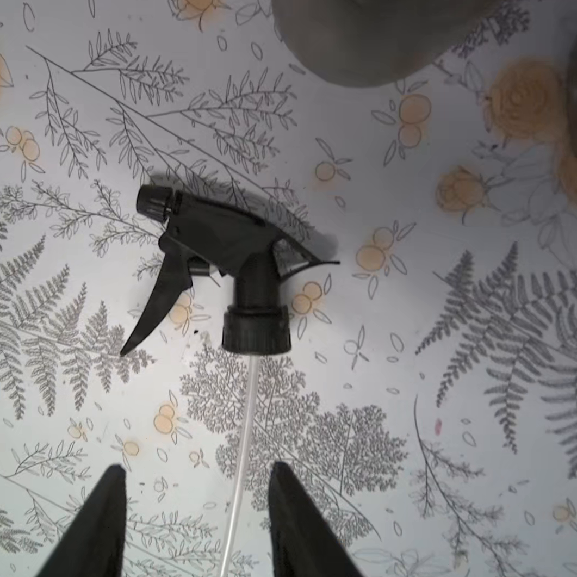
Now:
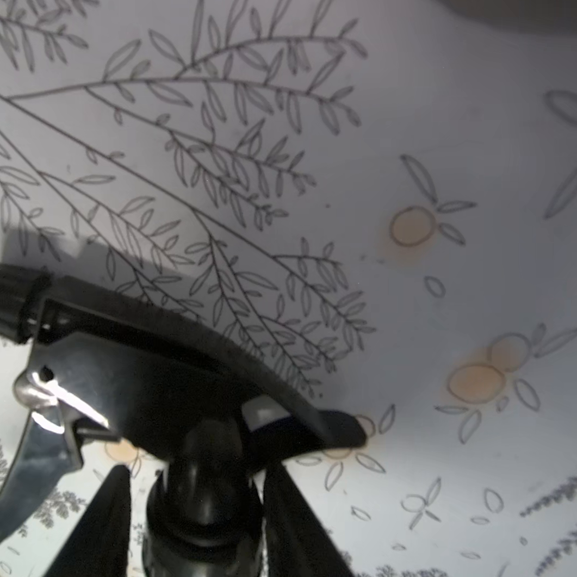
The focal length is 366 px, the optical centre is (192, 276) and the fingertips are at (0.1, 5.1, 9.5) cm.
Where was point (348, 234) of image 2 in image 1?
[296, 175]
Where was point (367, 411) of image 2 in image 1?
[316, 279]
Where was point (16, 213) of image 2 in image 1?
[140, 169]
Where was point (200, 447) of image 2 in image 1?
[251, 267]
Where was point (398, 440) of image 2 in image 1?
[335, 299]
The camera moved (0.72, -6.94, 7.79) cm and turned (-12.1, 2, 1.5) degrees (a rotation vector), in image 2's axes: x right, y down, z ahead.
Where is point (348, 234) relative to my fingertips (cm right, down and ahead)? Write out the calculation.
In image 1: (296, 175)
Lens distortion: small, but non-square pixels can throw off triangulation
Estimated depth ≈ 7.7 cm
Right of the camera = (x − centre x) × depth / focal length = (348 − 192) × 7.7 / 366 = 3.3 cm
Down from the camera = (y − centre y) × depth / focal length = (234 − 276) × 7.7 / 366 = -0.9 cm
From the fingertips = (right, down, depth) − fingertips = (3.3, -0.9, 7.7) − (0.1, 5.1, 9.5) = (3.2, -6.0, -1.8) cm
Between the fingers? no
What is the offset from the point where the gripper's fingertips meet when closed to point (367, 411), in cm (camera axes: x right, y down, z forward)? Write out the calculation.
In image 1: (316, 279)
Lens distortion: small
Without the rotation = (316, 279) rotated by (12.1, -2, -1.5) degrees = (303, 198)
Shift in y = 198 − 411 = -213 px
Pixels from centre = 198 − 276 = -78 px
Depth = (focal length × move down − pixels from centre × move ahead) / shift = (366 × (-6.94) − (-78) × 7.79) / (-213) = (-2540.04 − (-607.62)) / (-213) = -1932.42 / (-213) = 9.1 cm
Right of the camera ≈ 4.3 cm
Down from the camera ≈ 3.1 cm
From the fingertips = (right, down, depth) − fingertips = (4.3, 3.1, 9.1) − (0.1, 5.1, 9.5) = (4.2, -2.0, -0.4) cm
Between the fingers? no
